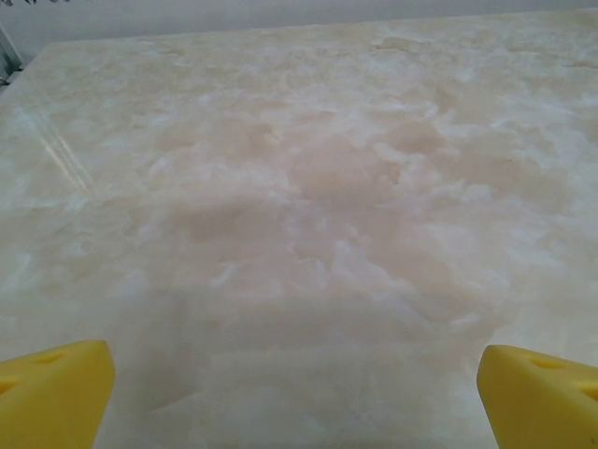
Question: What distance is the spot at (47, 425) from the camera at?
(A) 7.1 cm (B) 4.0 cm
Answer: A

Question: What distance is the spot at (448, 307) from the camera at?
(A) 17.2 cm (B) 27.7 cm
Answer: A

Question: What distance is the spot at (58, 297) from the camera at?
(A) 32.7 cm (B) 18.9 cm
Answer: B

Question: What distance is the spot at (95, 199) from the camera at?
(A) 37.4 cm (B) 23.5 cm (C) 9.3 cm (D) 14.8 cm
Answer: B

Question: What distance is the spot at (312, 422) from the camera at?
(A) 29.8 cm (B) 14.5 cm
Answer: B

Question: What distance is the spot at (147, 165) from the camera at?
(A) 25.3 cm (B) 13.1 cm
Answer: A

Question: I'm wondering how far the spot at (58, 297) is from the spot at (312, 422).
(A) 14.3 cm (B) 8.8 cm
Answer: A

